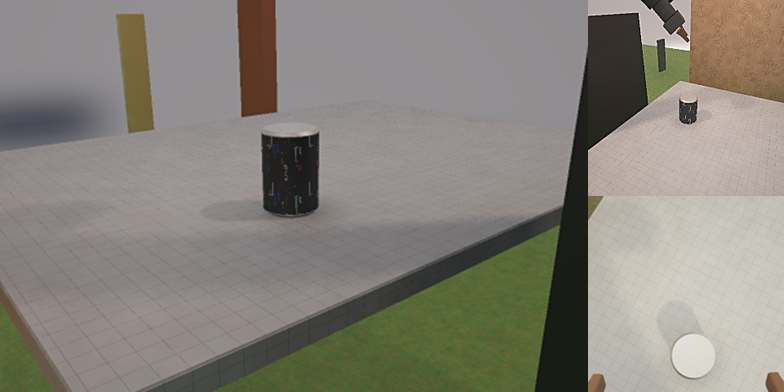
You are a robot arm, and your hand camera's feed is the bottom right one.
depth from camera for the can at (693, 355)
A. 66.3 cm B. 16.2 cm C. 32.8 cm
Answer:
C. 32.8 cm
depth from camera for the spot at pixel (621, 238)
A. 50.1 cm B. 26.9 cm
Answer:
A. 50.1 cm
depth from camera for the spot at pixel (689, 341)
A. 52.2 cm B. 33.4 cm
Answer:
B. 33.4 cm
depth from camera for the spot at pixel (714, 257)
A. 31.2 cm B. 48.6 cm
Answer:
B. 48.6 cm
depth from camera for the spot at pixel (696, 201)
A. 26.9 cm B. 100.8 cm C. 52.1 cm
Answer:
C. 52.1 cm
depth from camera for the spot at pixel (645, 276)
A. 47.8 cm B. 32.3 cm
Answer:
A. 47.8 cm
